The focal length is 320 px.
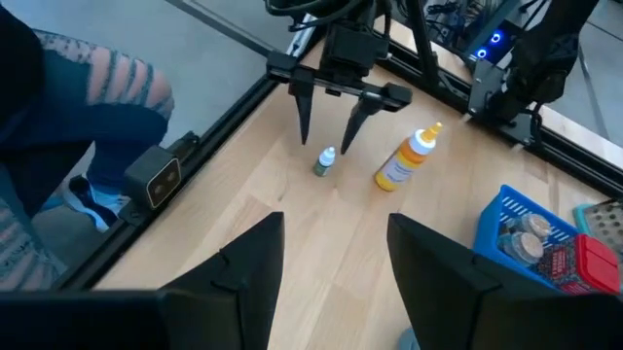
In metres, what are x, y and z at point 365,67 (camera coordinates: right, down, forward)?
(0.061, -0.115, 0.344)

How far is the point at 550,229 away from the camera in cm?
41.4

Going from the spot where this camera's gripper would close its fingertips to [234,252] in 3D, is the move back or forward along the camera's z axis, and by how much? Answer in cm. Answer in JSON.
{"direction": "back", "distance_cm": 3.5}

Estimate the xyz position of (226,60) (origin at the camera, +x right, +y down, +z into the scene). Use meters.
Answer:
(-0.442, -0.599, 1.679)

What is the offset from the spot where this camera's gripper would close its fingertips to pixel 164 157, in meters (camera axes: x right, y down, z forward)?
(-0.147, -0.034, 0.189)

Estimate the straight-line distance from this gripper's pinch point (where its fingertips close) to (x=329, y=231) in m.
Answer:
0.27

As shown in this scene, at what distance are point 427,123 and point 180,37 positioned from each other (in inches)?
62.51

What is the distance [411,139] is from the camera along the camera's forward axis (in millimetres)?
368

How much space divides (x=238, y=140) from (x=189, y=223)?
0.12m

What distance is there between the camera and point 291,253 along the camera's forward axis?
1.123ft

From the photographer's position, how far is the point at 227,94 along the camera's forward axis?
1.55 m

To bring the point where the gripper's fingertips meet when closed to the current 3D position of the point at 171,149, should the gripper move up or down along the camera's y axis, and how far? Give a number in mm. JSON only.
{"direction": "up", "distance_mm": 43}

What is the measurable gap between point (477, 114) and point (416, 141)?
10.56 inches

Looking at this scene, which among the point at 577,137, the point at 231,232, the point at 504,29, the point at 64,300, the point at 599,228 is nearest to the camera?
the point at 64,300

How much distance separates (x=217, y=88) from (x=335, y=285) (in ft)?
4.65

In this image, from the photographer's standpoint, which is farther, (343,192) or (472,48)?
(472,48)

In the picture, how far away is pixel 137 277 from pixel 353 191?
259mm

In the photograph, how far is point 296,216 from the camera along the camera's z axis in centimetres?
36.8

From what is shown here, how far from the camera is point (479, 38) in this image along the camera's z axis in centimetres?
197.0

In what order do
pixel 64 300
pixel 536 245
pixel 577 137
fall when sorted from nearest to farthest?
pixel 64 300 < pixel 536 245 < pixel 577 137

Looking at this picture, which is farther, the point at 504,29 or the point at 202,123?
the point at 504,29

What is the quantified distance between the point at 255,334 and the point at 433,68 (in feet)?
1.91

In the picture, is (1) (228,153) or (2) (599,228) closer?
(1) (228,153)

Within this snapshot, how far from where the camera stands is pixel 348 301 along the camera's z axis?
1.088ft

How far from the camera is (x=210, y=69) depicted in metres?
1.61

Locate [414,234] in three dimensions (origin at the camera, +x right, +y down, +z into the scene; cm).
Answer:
(2.9, 1.7, 8.7)

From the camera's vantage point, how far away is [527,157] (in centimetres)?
56.4
